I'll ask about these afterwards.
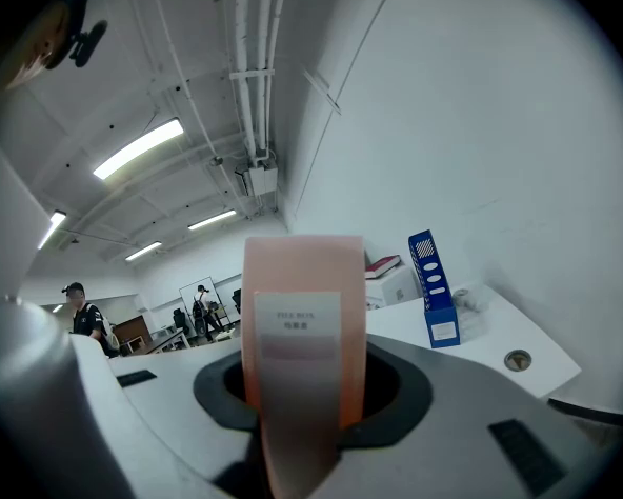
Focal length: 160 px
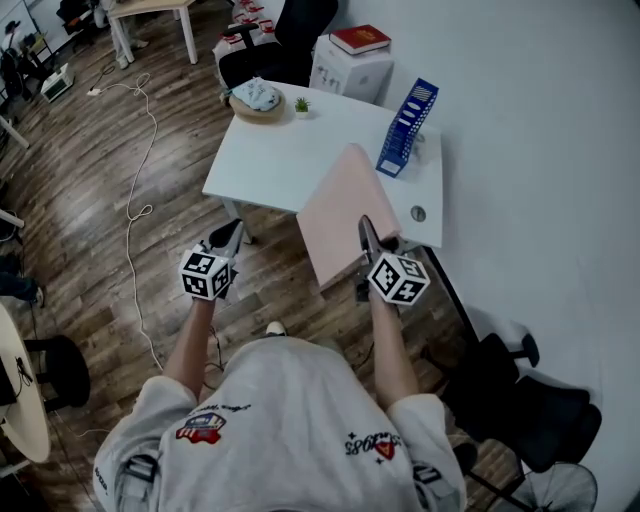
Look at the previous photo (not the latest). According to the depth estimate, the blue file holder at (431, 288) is 2 ft from the camera.
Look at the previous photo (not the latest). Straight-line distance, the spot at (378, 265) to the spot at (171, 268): 21 ft.
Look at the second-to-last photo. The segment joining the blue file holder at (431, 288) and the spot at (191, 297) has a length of 20 ft.
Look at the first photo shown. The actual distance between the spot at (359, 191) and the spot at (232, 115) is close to 8 ft.
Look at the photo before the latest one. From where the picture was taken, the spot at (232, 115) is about 7 ft away.
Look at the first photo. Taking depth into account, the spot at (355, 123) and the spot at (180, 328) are 22 ft apart.
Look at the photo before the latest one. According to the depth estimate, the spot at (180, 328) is 14 ft from the camera.
